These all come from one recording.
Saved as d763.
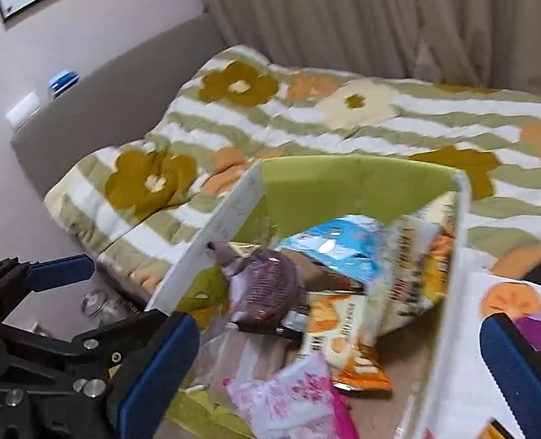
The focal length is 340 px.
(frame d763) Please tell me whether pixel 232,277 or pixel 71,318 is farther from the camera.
pixel 71,318
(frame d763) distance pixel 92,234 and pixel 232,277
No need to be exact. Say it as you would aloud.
seventy-three centimetres
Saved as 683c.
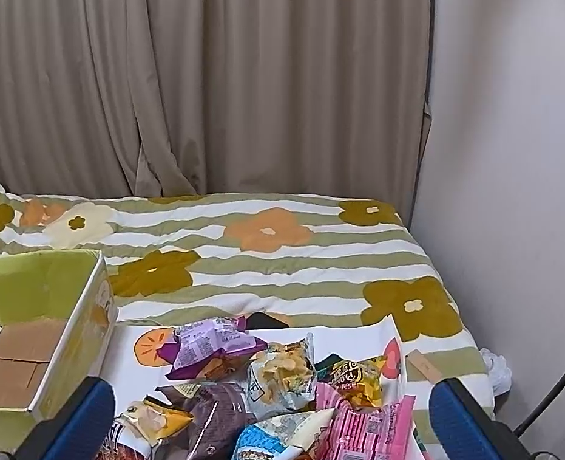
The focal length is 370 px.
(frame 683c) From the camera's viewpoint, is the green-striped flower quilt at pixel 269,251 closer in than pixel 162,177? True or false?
true
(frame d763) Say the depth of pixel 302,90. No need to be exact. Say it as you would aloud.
one hundred twenty-six centimetres
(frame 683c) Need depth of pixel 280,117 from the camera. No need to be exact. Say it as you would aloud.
one hundred fifty-two centimetres
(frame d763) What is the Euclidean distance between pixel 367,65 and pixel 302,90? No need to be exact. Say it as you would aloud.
thirty-nine centimetres
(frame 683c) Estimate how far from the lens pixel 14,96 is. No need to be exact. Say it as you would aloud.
one hundred thirty-three centimetres
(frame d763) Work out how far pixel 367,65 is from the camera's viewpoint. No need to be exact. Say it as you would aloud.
one hundred thirty-eight centimetres
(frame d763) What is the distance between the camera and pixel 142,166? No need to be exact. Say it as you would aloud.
ninety-seven centimetres
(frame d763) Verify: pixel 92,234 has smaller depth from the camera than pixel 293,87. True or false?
true
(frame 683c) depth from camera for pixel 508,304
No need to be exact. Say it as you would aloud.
ninety-two centimetres
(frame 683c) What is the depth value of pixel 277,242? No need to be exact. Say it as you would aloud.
one hundred twenty-three centimetres
